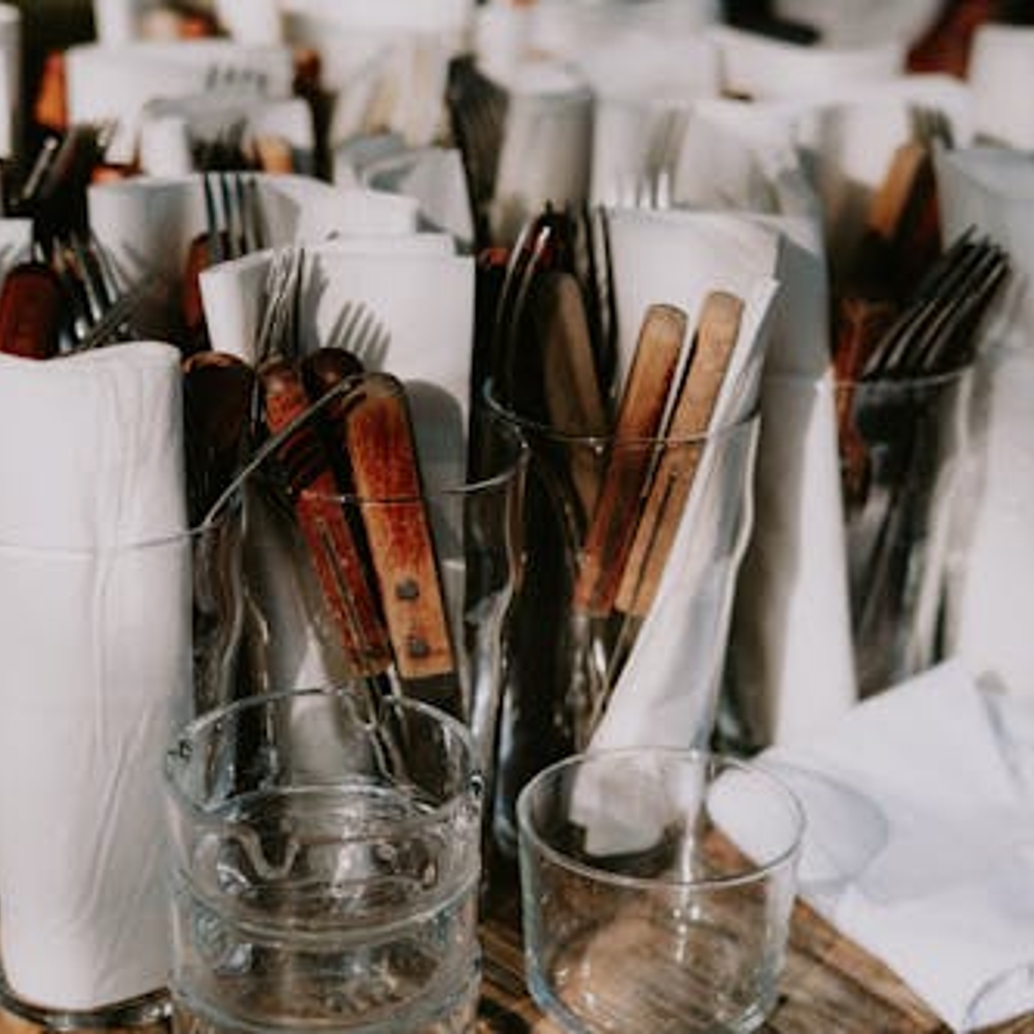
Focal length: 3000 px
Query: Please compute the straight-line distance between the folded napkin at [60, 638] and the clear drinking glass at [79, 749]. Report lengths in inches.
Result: 1.4
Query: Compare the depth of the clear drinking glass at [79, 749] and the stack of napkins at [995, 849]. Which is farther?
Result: stack of napkins
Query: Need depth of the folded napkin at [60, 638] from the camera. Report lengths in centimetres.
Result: 81.2
